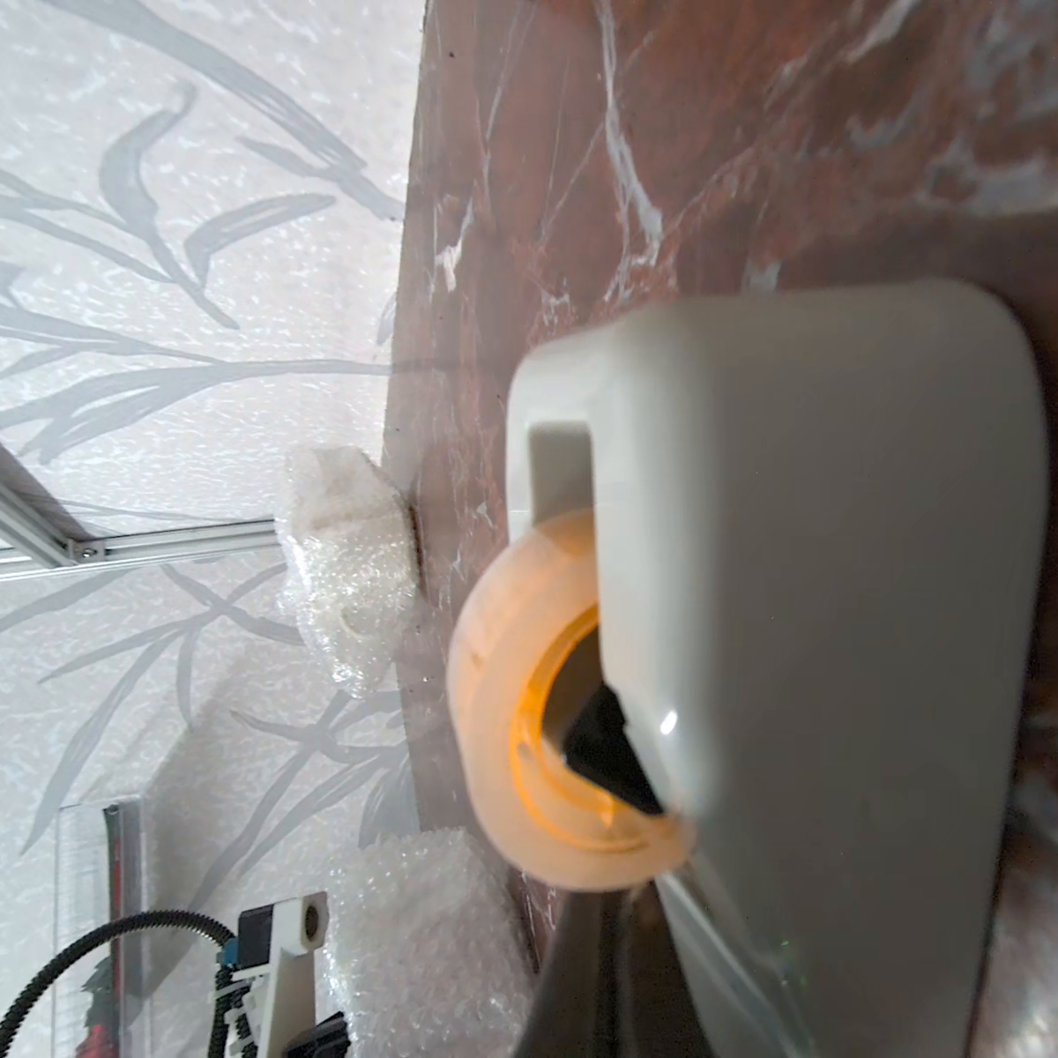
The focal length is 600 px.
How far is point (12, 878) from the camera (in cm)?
70.1
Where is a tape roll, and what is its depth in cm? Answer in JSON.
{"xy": [558, 824], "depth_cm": 7.4}
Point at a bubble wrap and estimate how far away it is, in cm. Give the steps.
Pixel: (423, 957)
Edge pixels: (325, 943), (525, 943)
Apparent size = 525 - 325 = 200 px
Real size ~ 9.9 cm
Distance = focal length * real size / apparent size = 600 * 9.9 / 200 = 29.7 cm
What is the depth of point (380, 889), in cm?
31.5
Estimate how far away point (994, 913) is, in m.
0.08
